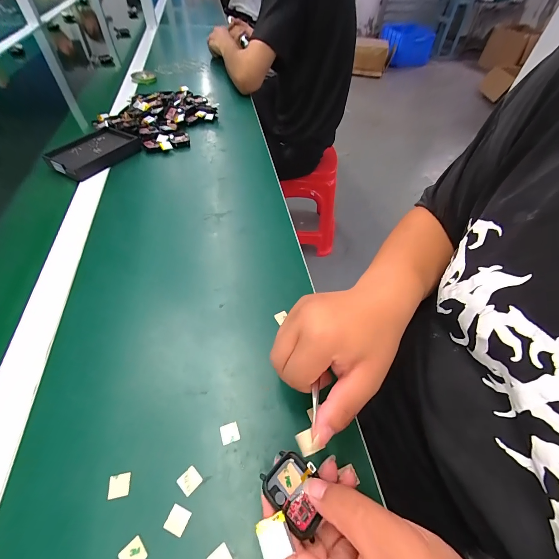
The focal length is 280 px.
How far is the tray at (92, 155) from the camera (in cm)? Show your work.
Edges: (55, 170), (134, 135)
True size ≈ 16.2 cm
Size in the image = √((134 − 55)² + (170 − 135)²) = 86 px
Depth = focal length × true size ÷ size in the image = 280 × 16.2 ÷ 86 = 52.7 cm
